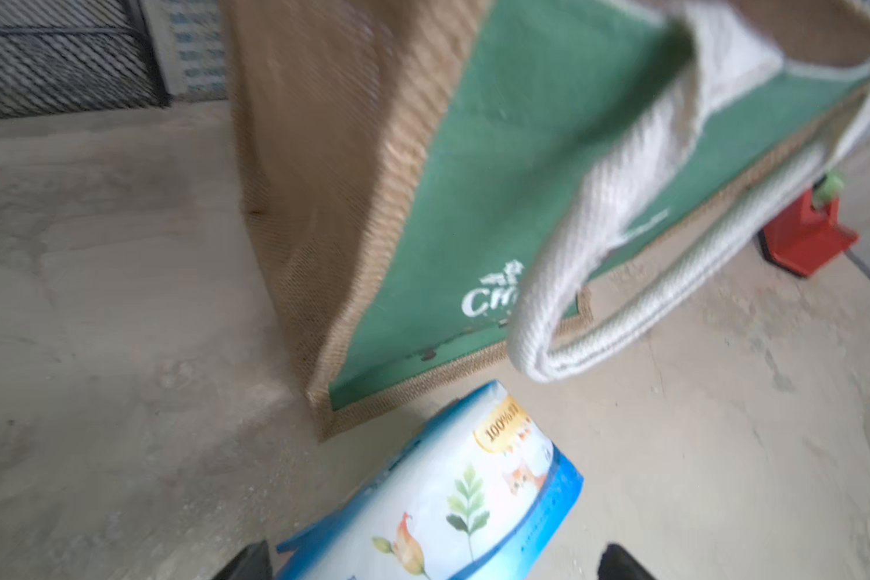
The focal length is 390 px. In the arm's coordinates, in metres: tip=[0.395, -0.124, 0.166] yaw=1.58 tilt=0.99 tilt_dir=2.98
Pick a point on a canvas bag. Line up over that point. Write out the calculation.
Canvas bag: pixel (443, 182)
Spot straight below the gripper: (395, 534)
Gap right in the image ≈ -0.008 m (measured in the arm's xy plane; from this camera angle, the point appears right of the landing spot)
Gap up in the image ≈ 0.071 m
Image right, in the arm's axes = (cos(yaw), sin(yaw)) = (cos(1.58), sin(1.58)) = (-0.009, 1.000)
Image up, in the arm's axes = (-sin(yaw), cos(yaw)) = (-1.000, -0.009)
Move = gap right × image right + gap up × image up = -0.008 × (-0.009, 1.000) + 0.071 × (-1.000, -0.009) = (-0.071, -0.009) m
Target = tip + move = (0.395, -0.124) + (-0.071, -0.009) = (0.324, -0.133) m
Length of the move = √((-0.071)² + (-0.009)²) = 0.072 m
Lined up already (within 0.02 m)? 0.072 ≥ 0.02, so no
